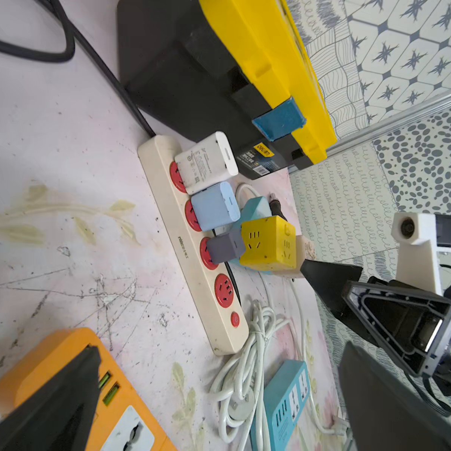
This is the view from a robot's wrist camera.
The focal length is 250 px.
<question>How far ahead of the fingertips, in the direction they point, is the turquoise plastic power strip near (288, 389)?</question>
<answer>0.152 metres</answer>
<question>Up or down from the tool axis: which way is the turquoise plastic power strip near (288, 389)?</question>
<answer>down</answer>
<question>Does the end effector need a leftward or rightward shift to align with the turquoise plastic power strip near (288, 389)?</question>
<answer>right</answer>
